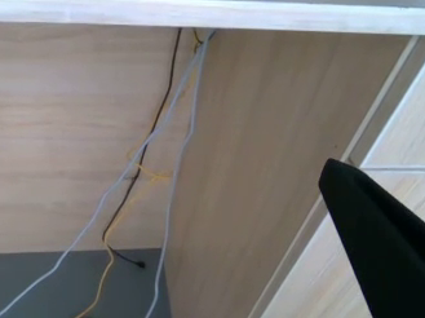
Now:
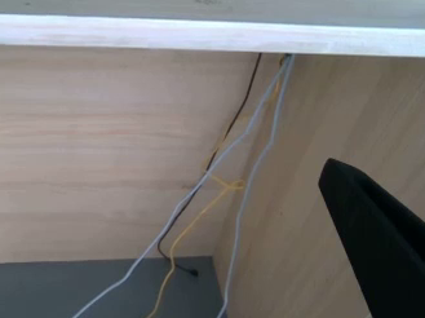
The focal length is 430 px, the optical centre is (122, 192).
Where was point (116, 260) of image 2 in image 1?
[57, 251]
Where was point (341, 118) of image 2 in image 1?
[237, 105]
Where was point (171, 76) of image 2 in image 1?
[89, 66]
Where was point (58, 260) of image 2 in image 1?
[6, 251]
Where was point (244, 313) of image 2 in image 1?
[181, 305]
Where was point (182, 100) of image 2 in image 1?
[104, 90]
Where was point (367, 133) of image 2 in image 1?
[254, 119]
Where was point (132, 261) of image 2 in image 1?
[79, 253]
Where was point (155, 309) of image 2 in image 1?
[98, 301]
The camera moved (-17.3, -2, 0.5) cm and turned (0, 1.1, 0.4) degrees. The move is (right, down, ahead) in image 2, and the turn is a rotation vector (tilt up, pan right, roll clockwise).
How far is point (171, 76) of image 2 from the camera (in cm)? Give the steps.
In image 1: (89, 66)
Lens distortion: small
With the camera's turn undone = (89, 66) rotated by (0, -1.1, -0.4) degrees = (80, 66)
Disparity in x = 80 - 171 = -91 px
Pixels from centre = 80 - 122 = -42 px
Depth = (focal length * move right - pixels from centre * move ahead) / disparity = (430 * (-17.3) - (-42) * 0.5) / (-91) = (-7439 - (-21)) / (-91) = -7418 / (-91) = 81.5 cm
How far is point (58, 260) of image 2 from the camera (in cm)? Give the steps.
In image 1: (6, 251)
Lens distortion: small
With the camera's turn undone = (6, 251) rotated by (0, -1.1, -0.4) degrees = (-2, 252)
Disparity in x = -2 - 58 = -60 px
Pixels from centre = -2 - 122 = -124 px
Depth = (focal length * move right - pixels from centre * move ahead) / disparity = (430 * (-17.3) - (-124) * 0.5) / (-60) = (-7439 - (-62)) / (-60) = -7377 / (-60) = 123.0 cm
